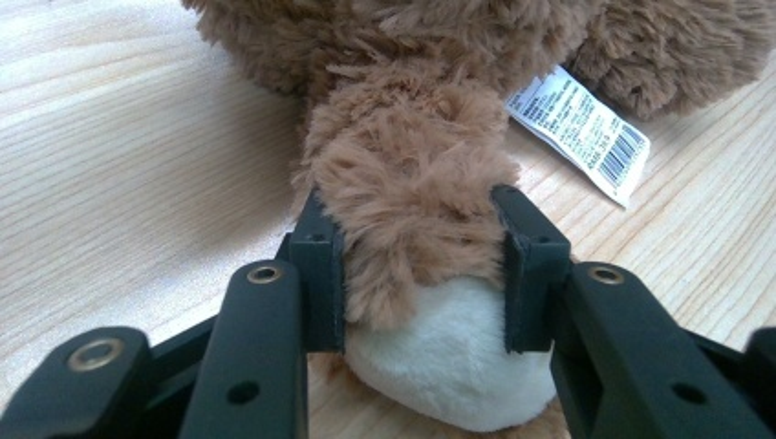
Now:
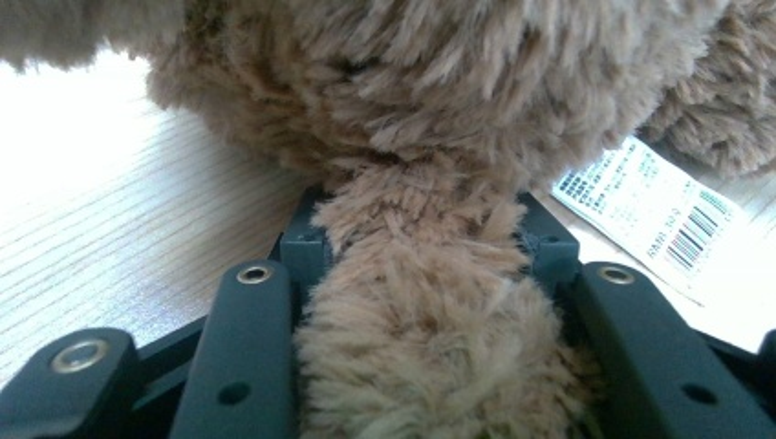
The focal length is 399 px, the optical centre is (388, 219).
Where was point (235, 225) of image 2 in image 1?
[232, 153]
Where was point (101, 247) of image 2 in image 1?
[120, 165]
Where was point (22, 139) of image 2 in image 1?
[50, 78]
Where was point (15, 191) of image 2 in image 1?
[45, 118]
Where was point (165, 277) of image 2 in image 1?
[174, 189]
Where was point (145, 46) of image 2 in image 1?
out of view
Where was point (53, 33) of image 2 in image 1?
out of view
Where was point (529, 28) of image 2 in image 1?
out of view
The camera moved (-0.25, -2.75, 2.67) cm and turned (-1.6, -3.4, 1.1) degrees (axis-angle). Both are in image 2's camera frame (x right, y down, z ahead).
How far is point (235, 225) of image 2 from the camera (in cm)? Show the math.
Same point in image 1: (232, 153)
Lens distortion: small
Without the rotation = (232, 153) rotated by (1.6, 3.4, -1.1) degrees = (257, 146)
Disparity in y = 146 − 225 = -79 px
Pixels from centre = 146 − 219 = -73 px
Depth = (focal length × move down − pixels from centre × move ahead) / disparity = (399 × (-2.75) − (-73) × 2.67) / (-79) = (-1097.25 − (-194.91)) / (-79) = -902.34 / (-79) = 11.4 cm
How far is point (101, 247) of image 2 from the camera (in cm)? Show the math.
Same point in image 1: (120, 165)
Lens distortion: small
Without the rotation = (120, 165) rotated by (1.6, 3.4, -1.1) degrees = (151, 161)
Disparity in y = 161 − 247 = -86 px
Pixels from centre = 161 − 219 = -58 px
Depth = (focal length × move down − pixels from centre × move ahead) / disparity = (399 × (-2.75) − (-58) × 2.67) / (-86) = (-1097.25 − (-154.86)) / (-86) = -942.39 / (-86) = 11.0 cm
